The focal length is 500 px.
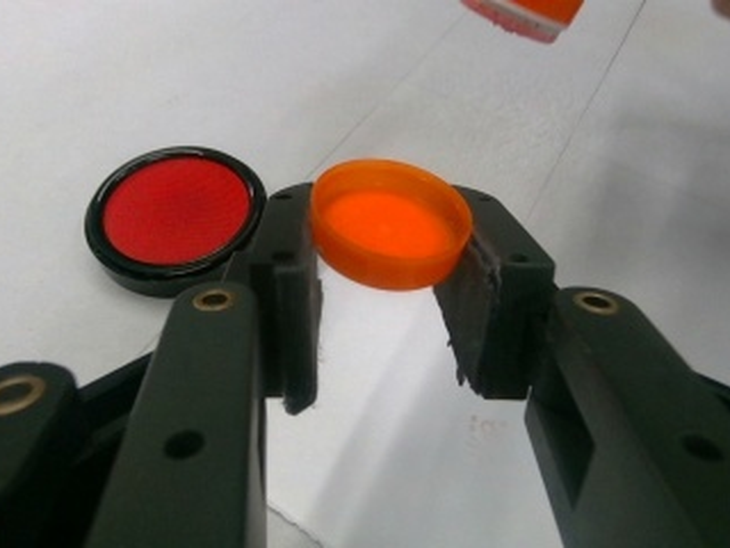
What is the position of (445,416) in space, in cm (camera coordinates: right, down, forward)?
(2.6, 4.7, 16.3)

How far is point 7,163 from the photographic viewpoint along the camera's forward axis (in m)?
0.21

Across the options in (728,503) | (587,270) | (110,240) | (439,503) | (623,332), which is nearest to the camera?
(728,503)

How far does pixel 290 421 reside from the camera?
0.16 meters

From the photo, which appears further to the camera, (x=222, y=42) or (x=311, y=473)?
(x=222, y=42)

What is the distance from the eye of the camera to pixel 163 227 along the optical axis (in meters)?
0.18

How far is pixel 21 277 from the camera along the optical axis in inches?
7.08

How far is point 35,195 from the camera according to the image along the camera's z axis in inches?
8.01

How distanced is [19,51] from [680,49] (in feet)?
1.28

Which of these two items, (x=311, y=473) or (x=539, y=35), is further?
(x=311, y=473)

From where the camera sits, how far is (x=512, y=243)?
8.3 centimetres

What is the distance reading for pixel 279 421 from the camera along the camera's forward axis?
0.16 meters

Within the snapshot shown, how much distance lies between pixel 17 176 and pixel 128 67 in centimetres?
8.9

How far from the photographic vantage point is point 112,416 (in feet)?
0.21

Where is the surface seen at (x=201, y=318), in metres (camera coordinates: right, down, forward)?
(-0.023, 0.006, 0.068)

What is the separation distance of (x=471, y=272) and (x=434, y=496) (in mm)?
91

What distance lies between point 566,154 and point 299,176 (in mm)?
131
